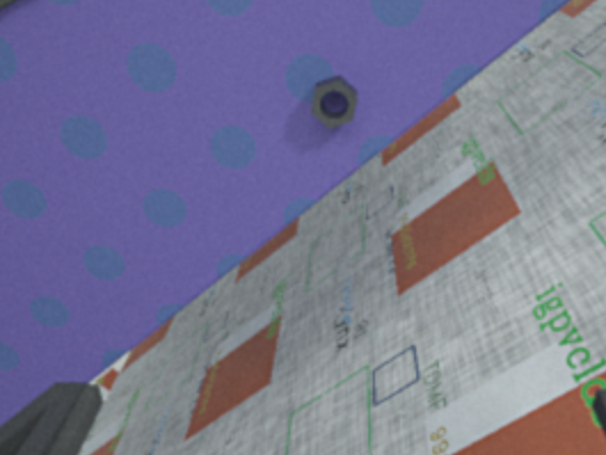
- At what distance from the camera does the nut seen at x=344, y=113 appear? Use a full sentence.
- The nut seen at x=344, y=113 has a depth from the camera of 21.1 centimeters.
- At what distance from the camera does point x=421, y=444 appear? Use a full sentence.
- Point x=421, y=444 has a depth from the camera of 41.1 centimeters.
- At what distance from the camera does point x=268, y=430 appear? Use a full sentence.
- Point x=268, y=430 has a depth from the camera of 57.7 centimeters.
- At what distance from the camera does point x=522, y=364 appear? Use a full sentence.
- Point x=522, y=364 has a depth from the camera of 39.2 centimeters.
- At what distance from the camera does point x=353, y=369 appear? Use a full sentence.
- Point x=353, y=369 has a depth from the camera of 54.3 centimeters.
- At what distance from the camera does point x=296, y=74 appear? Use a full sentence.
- Point x=296, y=74 has a depth from the camera of 21.1 centimeters.
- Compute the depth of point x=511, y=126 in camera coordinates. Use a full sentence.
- The distance between the lens and point x=511, y=126 is 64.9 centimeters.
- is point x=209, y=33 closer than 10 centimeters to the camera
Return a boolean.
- False
